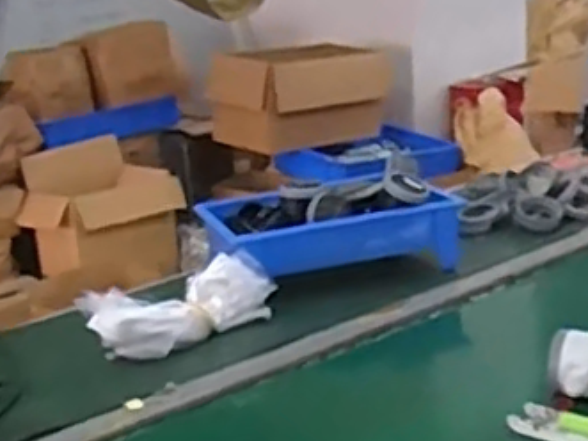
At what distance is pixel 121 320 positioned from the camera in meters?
1.073

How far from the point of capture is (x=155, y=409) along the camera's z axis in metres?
0.984

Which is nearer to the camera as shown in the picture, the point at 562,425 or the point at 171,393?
the point at 562,425

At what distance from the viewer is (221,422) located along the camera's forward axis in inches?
37.88

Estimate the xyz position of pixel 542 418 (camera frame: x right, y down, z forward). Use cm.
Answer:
(21.4, 17.1, 89.5)

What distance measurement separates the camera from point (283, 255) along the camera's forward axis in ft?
4.067

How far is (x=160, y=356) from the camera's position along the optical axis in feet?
3.555

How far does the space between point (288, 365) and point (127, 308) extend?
187mm

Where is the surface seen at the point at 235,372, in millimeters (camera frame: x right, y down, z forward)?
(-61, 158, 1050)

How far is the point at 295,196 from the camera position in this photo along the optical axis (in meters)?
1.359

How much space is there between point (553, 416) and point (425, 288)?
0.363m

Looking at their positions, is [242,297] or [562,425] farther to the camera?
[242,297]

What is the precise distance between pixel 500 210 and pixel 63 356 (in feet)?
2.290

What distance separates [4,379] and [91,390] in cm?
10.1

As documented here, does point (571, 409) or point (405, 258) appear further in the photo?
point (405, 258)

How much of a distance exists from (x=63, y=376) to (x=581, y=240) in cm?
71.5

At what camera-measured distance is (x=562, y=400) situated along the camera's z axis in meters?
0.913

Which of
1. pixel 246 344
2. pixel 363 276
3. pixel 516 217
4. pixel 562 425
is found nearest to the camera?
pixel 562 425

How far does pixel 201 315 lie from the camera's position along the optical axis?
1135 mm

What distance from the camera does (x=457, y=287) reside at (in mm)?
1244

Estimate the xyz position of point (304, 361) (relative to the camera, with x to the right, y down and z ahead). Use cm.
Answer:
(1.1, 14.8, 106.2)

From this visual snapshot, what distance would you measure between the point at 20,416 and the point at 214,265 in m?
0.294

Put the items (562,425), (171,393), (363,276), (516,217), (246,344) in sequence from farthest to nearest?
(516,217) → (363,276) → (246,344) → (171,393) → (562,425)
